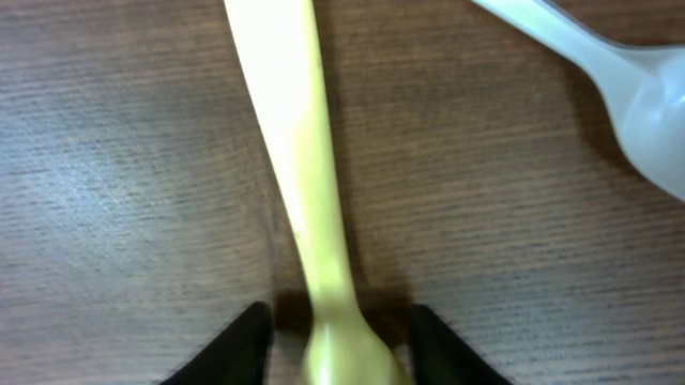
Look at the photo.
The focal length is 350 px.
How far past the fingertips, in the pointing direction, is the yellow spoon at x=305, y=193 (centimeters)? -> Approx. 1.1 centimeters
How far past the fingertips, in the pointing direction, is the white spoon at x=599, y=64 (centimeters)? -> Approx. 2.5 centimeters
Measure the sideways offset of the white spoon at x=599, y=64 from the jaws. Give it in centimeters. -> 6.9 centimeters to the right
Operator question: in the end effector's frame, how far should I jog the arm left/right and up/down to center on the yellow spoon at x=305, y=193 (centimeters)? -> 0.9 centimeters to the left, then 3.3 centimeters up
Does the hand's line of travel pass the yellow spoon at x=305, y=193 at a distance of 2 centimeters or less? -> Nope
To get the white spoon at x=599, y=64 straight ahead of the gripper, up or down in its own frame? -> Up
